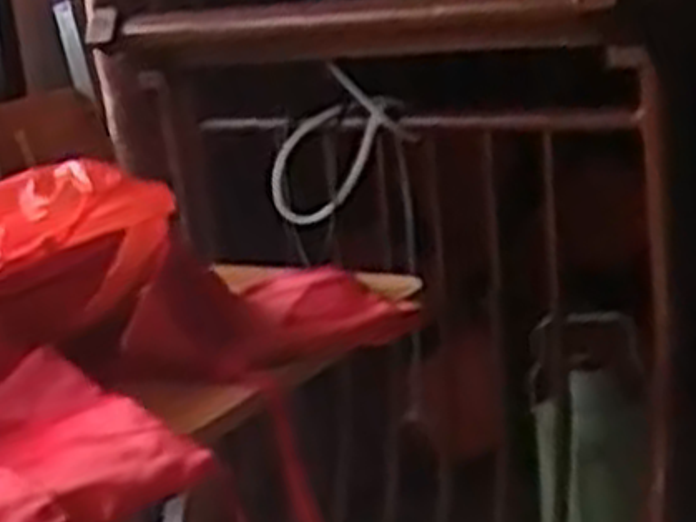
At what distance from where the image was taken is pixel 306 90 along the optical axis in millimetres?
1473

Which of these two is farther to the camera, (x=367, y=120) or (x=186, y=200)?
(x=186, y=200)

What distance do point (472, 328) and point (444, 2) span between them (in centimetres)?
47.3

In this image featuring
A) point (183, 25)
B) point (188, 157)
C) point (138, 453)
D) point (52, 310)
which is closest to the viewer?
point (138, 453)

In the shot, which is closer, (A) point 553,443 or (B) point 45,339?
(B) point 45,339

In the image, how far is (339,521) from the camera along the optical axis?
163.8 centimetres

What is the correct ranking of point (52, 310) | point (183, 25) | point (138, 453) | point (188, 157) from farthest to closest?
point (188, 157) > point (183, 25) > point (52, 310) > point (138, 453)

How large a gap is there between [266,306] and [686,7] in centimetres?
115.4

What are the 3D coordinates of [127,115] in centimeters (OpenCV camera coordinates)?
(-27.7, -18.3, 163.6)

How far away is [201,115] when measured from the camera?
156.5 cm

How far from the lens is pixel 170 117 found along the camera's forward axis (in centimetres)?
158.6

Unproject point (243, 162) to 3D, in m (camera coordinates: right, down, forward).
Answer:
(-0.124, -0.117, 1.555)

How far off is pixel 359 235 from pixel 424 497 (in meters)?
0.341

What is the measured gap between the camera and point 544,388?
59.08 inches

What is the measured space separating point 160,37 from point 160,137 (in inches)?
7.61

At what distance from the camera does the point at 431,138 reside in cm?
145.8

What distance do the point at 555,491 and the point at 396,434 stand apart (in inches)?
7.70

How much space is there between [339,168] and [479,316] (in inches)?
10.88

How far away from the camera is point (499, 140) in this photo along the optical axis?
141.5cm

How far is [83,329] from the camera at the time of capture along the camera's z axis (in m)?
1.002

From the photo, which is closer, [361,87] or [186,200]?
[361,87]

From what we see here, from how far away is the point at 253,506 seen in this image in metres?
1.807

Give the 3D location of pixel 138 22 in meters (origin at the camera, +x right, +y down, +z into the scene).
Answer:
(-0.235, -0.267, 1.466)
